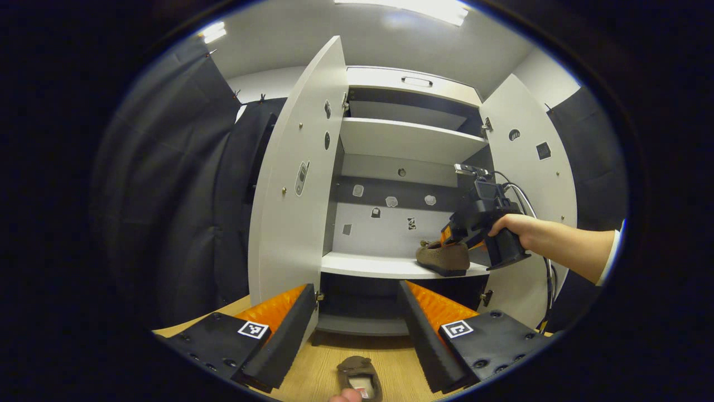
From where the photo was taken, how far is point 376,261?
1.760 feet

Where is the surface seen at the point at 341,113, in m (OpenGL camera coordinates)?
(-0.042, 0.301, -0.455)

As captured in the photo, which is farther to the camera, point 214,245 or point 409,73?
point 214,245

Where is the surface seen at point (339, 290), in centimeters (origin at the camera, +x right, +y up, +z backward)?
(-6.4, -37.0, -61.0)

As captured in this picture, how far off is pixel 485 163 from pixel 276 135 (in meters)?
0.604

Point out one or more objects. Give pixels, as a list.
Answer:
- floor (318, 374)

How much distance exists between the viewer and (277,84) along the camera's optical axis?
1027 millimetres

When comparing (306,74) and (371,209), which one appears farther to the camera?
(371,209)

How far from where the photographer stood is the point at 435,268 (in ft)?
1.268

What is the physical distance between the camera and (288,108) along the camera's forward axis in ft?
0.596

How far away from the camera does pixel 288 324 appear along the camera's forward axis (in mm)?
81

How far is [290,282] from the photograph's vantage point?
8.71 inches

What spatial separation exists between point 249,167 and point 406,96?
93.6 cm

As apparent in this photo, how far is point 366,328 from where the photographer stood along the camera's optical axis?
1.180ft

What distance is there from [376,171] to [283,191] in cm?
52.7

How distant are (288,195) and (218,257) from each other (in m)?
0.932

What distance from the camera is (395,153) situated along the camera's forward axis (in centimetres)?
64.7

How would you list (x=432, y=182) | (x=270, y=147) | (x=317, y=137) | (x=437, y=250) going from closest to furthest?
1. (x=270, y=147)
2. (x=317, y=137)
3. (x=437, y=250)
4. (x=432, y=182)
